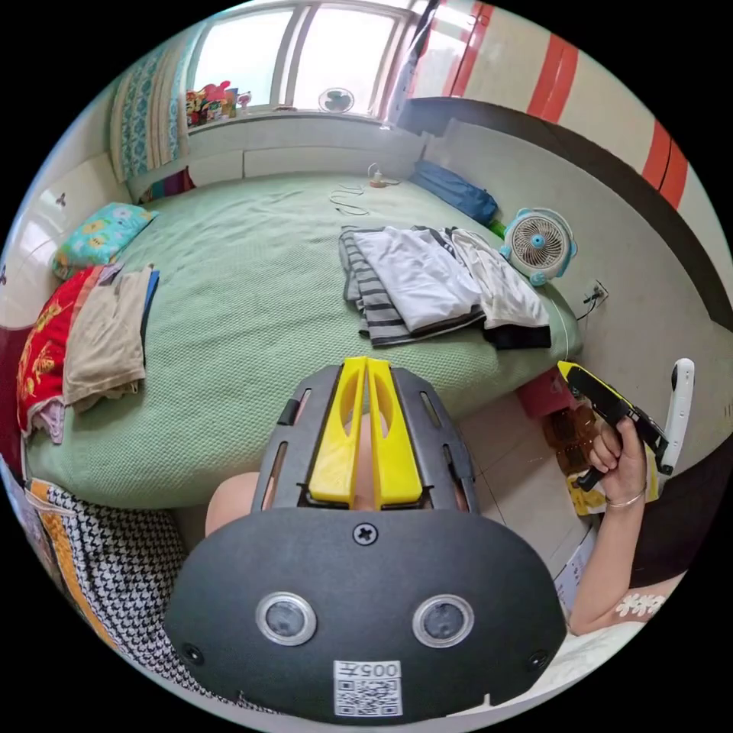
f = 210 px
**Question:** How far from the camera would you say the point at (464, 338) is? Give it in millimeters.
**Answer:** Close to 522 mm.

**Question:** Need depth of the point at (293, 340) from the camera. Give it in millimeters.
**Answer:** Roughly 449 mm from the viewpoint.

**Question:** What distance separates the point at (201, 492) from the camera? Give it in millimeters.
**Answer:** 309 mm, roughly.

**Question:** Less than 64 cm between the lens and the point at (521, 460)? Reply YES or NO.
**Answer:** NO

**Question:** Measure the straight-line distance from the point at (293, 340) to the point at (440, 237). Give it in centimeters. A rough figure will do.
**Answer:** Best guess: 62 cm.

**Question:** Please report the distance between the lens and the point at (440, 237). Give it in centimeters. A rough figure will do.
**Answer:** Estimated at 65 cm.

